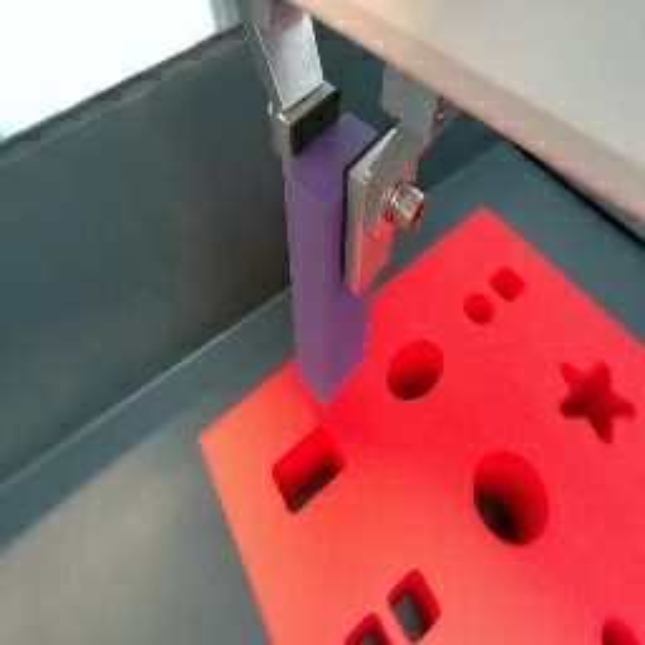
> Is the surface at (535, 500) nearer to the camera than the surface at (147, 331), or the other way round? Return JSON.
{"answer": "surface at (535, 500)"}
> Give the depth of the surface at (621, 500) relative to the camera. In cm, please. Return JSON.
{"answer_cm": 18.5}
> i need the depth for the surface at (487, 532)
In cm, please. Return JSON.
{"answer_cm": 18.5}
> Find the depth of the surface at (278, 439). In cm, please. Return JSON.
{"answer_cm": 22.0}
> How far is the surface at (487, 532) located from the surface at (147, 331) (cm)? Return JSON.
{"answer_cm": 24.2}
